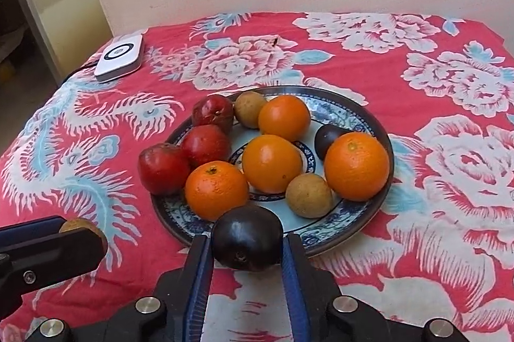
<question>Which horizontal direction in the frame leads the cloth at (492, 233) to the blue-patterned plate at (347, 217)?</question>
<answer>left</answer>
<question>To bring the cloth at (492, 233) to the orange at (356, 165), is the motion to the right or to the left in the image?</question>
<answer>left</answer>
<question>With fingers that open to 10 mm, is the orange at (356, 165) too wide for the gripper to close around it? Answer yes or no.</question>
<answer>yes</answer>
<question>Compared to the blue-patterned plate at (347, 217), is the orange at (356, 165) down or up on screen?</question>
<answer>up</answer>
